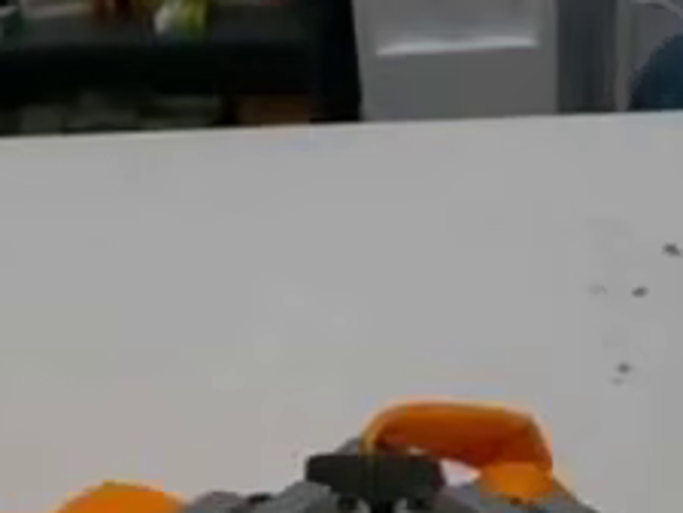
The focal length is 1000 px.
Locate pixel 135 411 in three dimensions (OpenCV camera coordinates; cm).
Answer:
(-7.2, 5.4, 34.6)

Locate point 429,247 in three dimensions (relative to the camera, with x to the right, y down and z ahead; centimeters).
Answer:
(3.6, -0.4, 41.1)

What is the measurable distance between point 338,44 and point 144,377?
135.4cm

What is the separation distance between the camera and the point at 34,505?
0.314 m

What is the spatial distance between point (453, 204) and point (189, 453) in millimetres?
172

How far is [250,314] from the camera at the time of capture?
0.386 meters

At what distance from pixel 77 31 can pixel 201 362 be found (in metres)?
1.467

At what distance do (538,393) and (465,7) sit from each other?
3.984 ft

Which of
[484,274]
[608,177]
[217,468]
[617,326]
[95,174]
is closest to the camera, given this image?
[217,468]

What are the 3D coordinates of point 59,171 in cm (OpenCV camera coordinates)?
(-14.7, -4.4, 51.1)

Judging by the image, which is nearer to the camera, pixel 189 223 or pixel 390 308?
pixel 390 308

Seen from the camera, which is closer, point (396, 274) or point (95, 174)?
point (396, 274)

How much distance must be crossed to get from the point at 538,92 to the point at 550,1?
0.457ft

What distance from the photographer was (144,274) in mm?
420

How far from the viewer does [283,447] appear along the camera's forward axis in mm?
324

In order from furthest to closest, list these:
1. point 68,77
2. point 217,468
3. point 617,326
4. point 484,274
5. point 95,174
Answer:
point 68,77
point 95,174
point 484,274
point 617,326
point 217,468

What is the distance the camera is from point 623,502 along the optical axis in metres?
0.289

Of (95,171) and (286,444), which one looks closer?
(286,444)

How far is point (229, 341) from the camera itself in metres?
0.374

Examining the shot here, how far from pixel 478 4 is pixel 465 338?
118.2 cm

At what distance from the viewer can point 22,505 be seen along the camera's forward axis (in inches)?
12.37

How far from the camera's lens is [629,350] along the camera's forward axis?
0.344m

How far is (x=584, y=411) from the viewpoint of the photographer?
0.322 m
